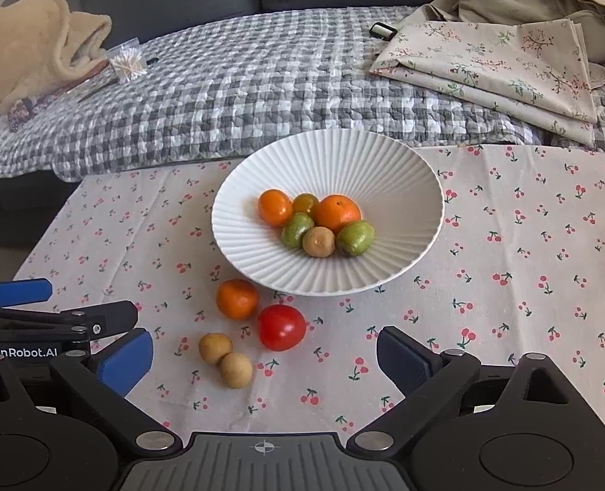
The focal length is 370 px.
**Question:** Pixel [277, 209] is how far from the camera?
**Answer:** Looks like 13.6 inches.

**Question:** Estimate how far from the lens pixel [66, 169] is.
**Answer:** It's about 21.9 inches away.

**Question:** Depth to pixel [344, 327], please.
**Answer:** I'd estimate 11.8 inches.

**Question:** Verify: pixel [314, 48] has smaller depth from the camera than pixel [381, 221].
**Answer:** No

